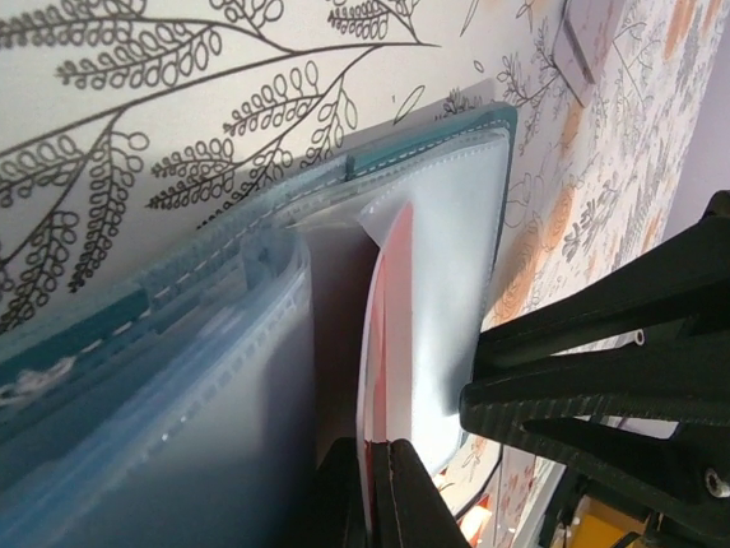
Which lies at a shorter distance from the camera: the surface at (232,281) or the surface at (728,376)?
the surface at (232,281)

Measure the straight-line distance from the surface at (300,412) to the surface at (232,281). Report lengths in cm.
Straight line: 2.7 cm.

How far away does the surface at (497,21) sit from the point where this was shot (cm)?
The surface at (497,21) sits about 11.7 cm away.

Is it the surface at (300,412) or the surface at (161,460) that's closer to the camera?
The surface at (161,460), it seems.

Tell me the distance between the surface at (497,21) and the surface at (728,376). Report lengths in cm.
approx 8.9 cm

Where along the depth axis is the surface at (209,209), counting from the camera (cm)?
That's 6.7 cm.

In the actual world, the surface at (199,171) is how far from the surface at (161,460) (cm)?
Just about 3.4 cm.

